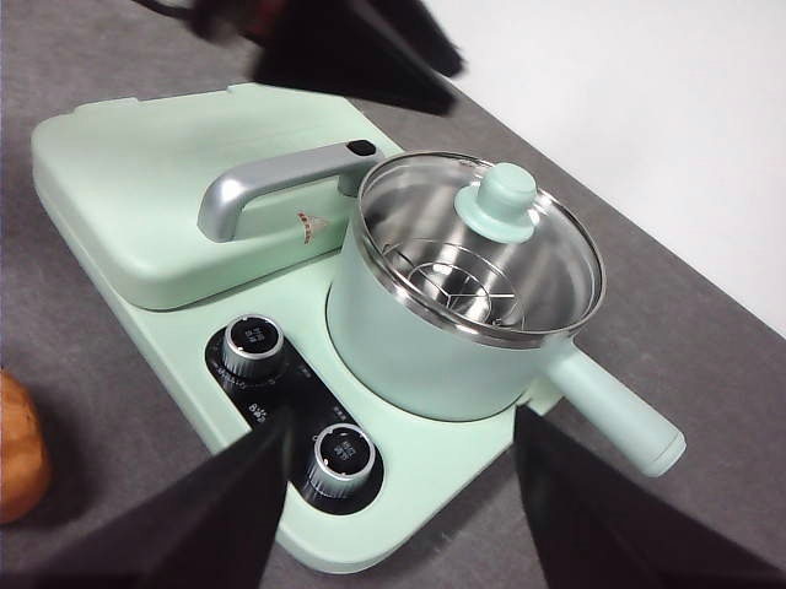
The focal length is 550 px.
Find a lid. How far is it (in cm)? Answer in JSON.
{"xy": [462, 276], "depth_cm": 38.6}
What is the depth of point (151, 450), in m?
0.33
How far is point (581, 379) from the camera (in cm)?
31.8
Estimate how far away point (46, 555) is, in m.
0.28
